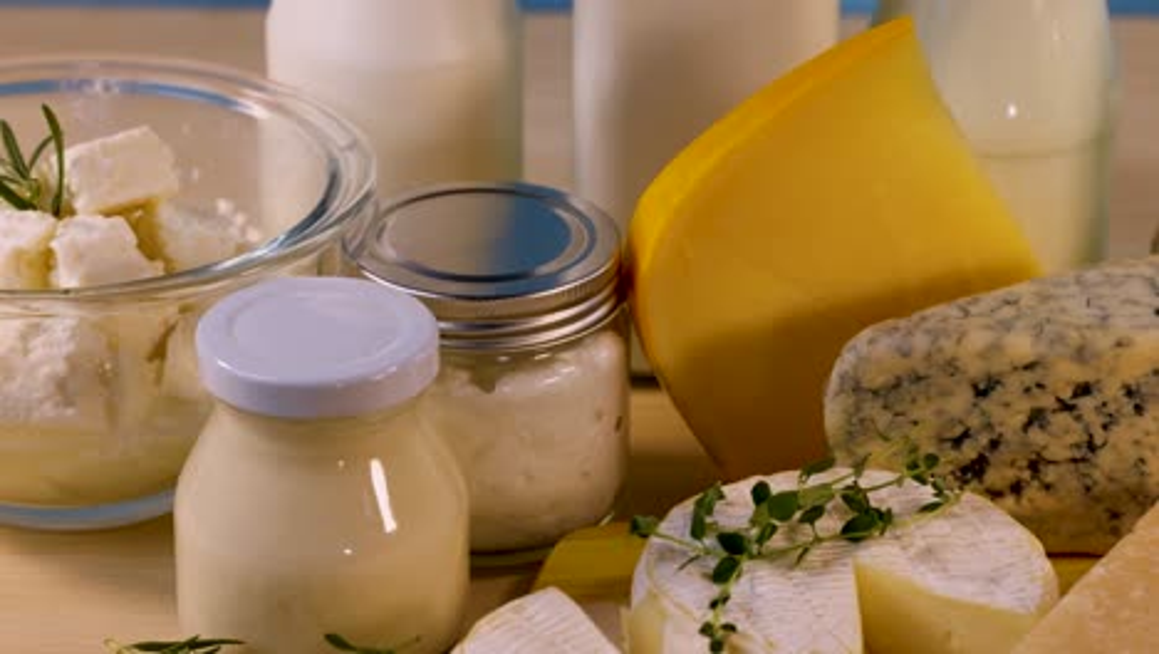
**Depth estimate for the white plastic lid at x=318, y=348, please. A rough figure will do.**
87 cm.

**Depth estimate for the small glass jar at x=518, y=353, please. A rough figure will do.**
92 cm.

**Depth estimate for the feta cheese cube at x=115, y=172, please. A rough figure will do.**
96 cm.

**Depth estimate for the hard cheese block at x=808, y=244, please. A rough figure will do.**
96 cm.

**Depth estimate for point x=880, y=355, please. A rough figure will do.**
93 cm.

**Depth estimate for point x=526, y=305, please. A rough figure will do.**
92 cm.

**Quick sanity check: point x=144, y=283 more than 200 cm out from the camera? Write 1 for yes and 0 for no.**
0

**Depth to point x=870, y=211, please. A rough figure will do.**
96 cm.

